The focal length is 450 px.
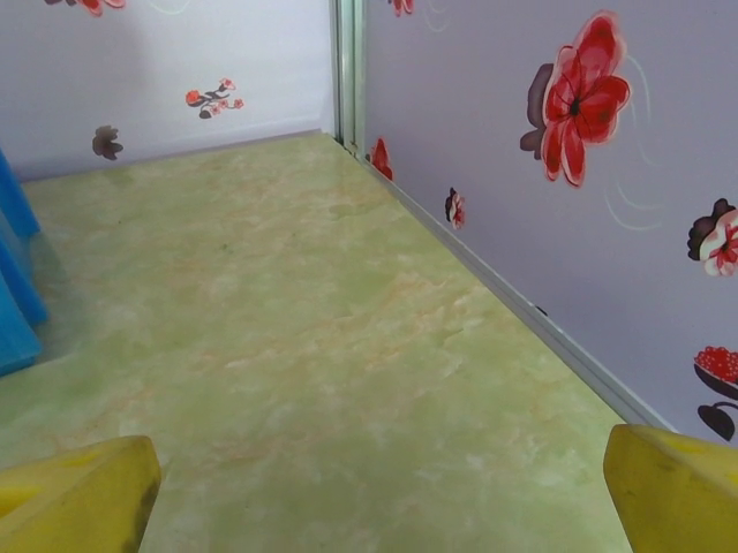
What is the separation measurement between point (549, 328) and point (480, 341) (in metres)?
0.11

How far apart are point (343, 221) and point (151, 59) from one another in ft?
1.00

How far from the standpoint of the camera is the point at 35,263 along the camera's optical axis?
392 millimetres

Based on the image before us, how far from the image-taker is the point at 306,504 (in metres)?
0.24

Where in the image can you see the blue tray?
(14,288)

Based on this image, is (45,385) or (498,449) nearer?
(498,449)

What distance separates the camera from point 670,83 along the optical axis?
270 millimetres

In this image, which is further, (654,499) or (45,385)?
(45,385)

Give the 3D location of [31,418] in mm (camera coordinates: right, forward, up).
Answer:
(-209, 273, -87)

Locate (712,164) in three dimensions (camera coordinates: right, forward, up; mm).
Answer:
(201, 262, 67)

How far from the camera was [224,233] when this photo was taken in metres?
0.43

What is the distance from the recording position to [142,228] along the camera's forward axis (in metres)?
0.44

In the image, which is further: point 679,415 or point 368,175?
point 368,175

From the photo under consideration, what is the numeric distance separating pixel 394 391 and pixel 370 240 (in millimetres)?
173

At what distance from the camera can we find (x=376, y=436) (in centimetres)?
26.9

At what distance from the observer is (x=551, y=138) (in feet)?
1.19

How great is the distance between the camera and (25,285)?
304mm

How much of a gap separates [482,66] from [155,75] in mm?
378
